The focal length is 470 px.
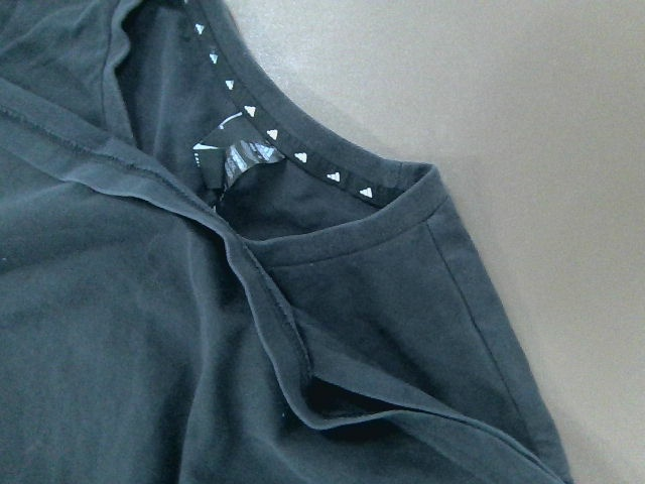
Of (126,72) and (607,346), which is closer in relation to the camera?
(607,346)

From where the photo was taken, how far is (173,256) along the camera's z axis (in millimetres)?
244

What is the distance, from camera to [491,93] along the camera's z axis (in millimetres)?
234

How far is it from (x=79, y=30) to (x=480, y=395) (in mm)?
286

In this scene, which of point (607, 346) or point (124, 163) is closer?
point (607, 346)

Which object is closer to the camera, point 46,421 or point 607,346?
point 607,346

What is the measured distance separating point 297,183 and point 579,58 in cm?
15.2

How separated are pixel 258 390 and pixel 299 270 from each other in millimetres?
61

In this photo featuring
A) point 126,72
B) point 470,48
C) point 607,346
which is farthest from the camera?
point 126,72

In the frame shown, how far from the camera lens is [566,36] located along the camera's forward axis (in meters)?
0.230

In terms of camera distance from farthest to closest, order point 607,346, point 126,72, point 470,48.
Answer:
point 126,72 > point 470,48 > point 607,346

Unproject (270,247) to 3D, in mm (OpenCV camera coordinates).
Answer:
(-27, 4, 234)

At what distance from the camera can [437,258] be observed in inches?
8.77

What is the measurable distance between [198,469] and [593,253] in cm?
21.6

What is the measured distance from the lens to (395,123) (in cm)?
23.9

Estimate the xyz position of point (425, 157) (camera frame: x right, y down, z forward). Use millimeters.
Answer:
(52, -42, 236)

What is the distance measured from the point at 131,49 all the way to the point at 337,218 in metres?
0.150

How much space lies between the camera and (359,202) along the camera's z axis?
240 millimetres

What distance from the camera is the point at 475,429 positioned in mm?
205

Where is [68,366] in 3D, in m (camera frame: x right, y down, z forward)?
(-0.139, 0.069, 0.253)

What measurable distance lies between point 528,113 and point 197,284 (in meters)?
0.186

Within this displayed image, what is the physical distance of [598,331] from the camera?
0.216 metres

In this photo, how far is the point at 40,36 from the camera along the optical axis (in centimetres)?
26.3
